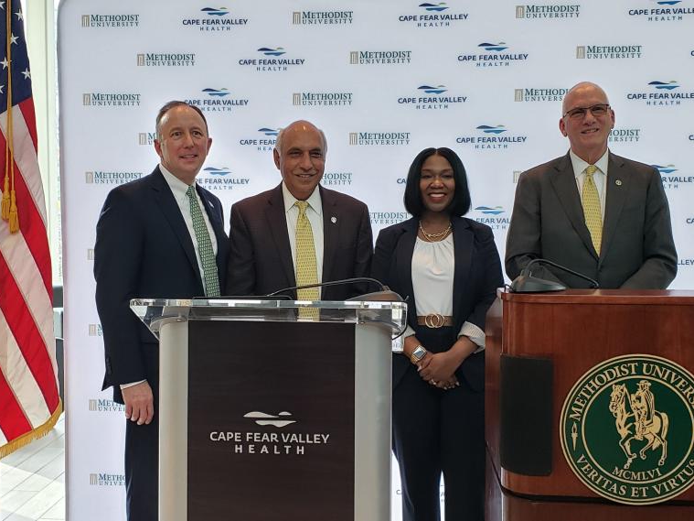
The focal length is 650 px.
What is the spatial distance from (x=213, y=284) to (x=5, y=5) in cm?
143

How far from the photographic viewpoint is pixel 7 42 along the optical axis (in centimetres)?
264

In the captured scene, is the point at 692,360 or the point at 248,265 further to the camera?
the point at 248,265

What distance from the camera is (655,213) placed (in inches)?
78.4

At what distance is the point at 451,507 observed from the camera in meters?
2.20

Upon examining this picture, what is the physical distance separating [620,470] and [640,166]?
126 centimetres

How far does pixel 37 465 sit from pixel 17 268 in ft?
8.12

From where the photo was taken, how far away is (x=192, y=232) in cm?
236

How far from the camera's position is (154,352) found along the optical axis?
2.24 meters

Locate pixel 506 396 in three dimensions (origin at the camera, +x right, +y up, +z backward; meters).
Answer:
(0.29, -0.25, -1.18)

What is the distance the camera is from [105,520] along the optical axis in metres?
3.44

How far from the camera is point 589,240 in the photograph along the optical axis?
6.52 ft

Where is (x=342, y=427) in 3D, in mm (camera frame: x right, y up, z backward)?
(-7, -285, -1123)

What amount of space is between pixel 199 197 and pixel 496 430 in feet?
5.05

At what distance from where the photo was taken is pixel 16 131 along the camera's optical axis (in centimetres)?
263

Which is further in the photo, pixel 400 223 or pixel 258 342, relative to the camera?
pixel 400 223

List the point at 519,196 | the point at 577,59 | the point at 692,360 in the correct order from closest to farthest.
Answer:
the point at 692,360 < the point at 519,196 < the point at 577,59

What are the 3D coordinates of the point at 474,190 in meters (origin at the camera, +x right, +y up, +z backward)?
(0.63, 0.35, -3.23)

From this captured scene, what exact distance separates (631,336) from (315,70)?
8.20 ft

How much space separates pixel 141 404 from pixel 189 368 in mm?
1138

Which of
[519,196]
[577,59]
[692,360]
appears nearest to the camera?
[692,360]

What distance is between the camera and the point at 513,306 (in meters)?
1.18

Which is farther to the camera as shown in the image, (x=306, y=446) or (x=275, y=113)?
(x=275, y=113)
